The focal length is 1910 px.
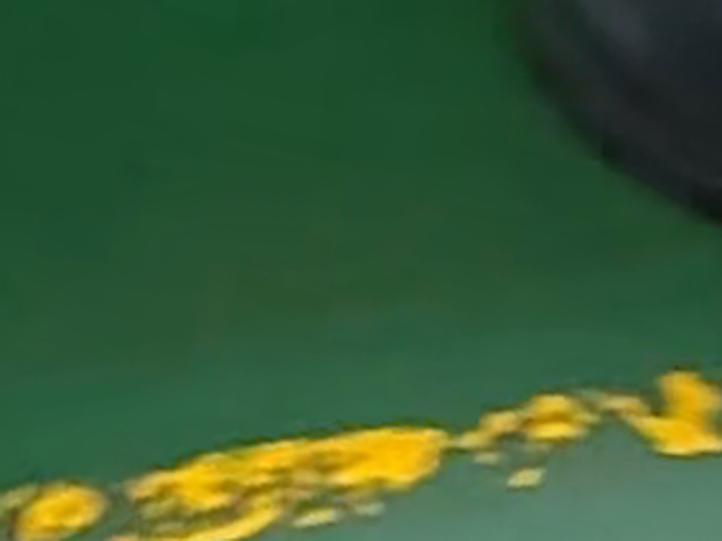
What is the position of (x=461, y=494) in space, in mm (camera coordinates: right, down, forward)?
(35, 78, 668)

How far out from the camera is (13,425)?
2.280ft

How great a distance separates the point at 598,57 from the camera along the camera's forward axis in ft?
2.312

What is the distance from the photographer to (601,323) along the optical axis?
76.5cm

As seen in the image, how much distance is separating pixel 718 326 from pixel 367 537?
0.185m

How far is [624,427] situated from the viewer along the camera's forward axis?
67.7 centimetres

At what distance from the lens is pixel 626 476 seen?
26.39 inches

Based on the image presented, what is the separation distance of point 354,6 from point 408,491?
239mm

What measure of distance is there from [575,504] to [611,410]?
0.037 meters

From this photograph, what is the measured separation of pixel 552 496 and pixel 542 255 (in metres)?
0.137

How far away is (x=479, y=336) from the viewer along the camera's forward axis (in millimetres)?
761

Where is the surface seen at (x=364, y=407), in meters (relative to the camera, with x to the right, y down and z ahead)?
(0.002, 0.053, 0.742)

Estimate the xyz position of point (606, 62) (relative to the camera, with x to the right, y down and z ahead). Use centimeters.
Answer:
(9.1, -7.7, 70.3)

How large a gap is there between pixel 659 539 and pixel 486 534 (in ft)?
0.197

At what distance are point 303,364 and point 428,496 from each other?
0.320 ft

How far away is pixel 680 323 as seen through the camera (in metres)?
0.763

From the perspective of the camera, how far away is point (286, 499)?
0.667m

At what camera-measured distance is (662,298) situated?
767 mm
